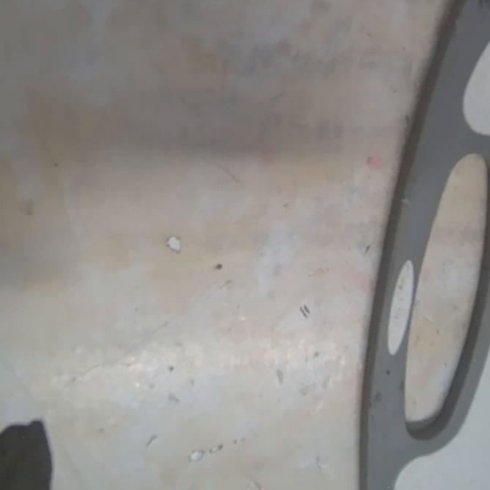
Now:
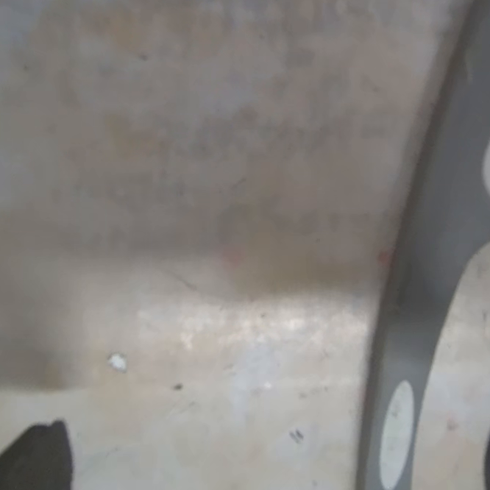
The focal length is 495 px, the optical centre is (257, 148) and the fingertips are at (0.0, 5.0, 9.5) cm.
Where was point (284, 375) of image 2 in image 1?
[298, 256]
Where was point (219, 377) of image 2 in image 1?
[251, 257]
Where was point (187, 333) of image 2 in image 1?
[230, 219]
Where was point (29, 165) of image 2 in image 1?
[124, 73]
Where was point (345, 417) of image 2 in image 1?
[340, 294]
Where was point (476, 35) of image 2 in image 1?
[462, 11]
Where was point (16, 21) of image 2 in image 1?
out of view
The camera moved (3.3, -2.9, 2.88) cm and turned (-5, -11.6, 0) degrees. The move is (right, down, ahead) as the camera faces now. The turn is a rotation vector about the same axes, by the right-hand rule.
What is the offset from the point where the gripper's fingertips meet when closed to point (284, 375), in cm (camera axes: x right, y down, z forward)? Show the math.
Match in image 1: (298, 256)
Lens distortion: small
With the camera's turn undone = (298, 256) rotated by (5, 11.6, 0) degrees = (401, 215)
Disparity in y = 215 − 375 = -160 px
Pixels from centre = 215 − 148 = 67 px
Depth = (focal length × move down − pixels from centre × move ahead) ÷ disparity = (495 × (-2.9) − 67 × 2.88) ÷ (-160) = (-1435.5 − 192.96) ÷ (-160) = -1628.46 ÷ (-160) = 10.2 cm
Right of the camera ≈ 0.5 cm
Down from the camera ≈ 4.4 cm
Offset = (right, down, depth) − fingertips = (0.5, 4.4, 10.2) − (0.0, 5.0, 9.5) = (0.5, -0.6, 0.7) cm
Would closing now pinch that exact spot? maybe
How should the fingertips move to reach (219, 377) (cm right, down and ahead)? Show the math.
Match in image 1: (251, 257)
Lens distortion: small
With the camera's turn undone = (251, 257) rotated by (5, 11.6, 0) degrees = (352, 214)
Disparity in y = 214 − 377 = -163 px
Pixels from centre = 214 − 148 = 66 px
Depth = (focal length × move down − pixels from centre × move ahead) ÷ disparity = (495 × (-2.9) − 66 × 2.88) ÷ (-163) = (-1435.5 − 190.08) ÷ (-163) = -1625.58 ÷ (-163) = 10.0 cm
Right of the camera ≈ -0.8 cm
Down from the camera ≈ 4.3 cm
Offset = (right, down, depth) − fingertips = (-0.8, 4.3, 10.0) − (0.0, 5.0, 9.5) = (-0.8, -0.7, 0.5) cm
Would closing now pinch that exact spot? maybe
